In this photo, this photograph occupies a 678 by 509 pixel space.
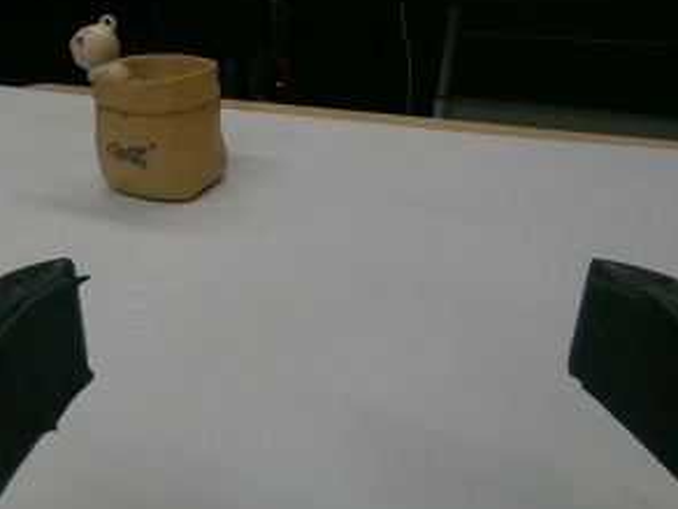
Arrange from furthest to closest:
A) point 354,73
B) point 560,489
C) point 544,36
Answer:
point 354,73 > point 544,36 > point 560,489

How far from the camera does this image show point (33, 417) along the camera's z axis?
70mm

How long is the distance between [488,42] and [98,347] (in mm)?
1601

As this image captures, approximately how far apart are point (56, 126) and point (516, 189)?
392 millimetres

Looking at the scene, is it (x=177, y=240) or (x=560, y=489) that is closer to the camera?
(x=560, y=489)

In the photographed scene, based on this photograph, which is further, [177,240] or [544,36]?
[544,36]

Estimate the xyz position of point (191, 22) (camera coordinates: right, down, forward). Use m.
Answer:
(-0.476, -0.749, 1.590)

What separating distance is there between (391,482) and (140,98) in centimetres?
23.6

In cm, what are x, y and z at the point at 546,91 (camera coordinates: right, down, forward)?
(60.9, -48.2, 157.2)

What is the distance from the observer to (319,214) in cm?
30.2

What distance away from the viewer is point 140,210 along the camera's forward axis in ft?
0.991

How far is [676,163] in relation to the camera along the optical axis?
376 millimetres

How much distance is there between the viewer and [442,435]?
0.170m

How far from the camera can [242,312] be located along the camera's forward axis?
22.0cm

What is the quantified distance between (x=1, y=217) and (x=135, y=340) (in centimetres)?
16.2

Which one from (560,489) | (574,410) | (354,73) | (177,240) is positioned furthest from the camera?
(354,73)

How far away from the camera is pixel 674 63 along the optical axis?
1.443 meters

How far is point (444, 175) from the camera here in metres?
0.357

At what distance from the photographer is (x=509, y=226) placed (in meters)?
0.295

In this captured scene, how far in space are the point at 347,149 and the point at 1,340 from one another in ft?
1.152

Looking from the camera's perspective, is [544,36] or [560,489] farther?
[544,36]

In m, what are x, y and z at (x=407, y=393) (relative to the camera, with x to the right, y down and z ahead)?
(0.024, 0.050, 0.185)

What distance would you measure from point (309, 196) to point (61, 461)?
0.213 meters
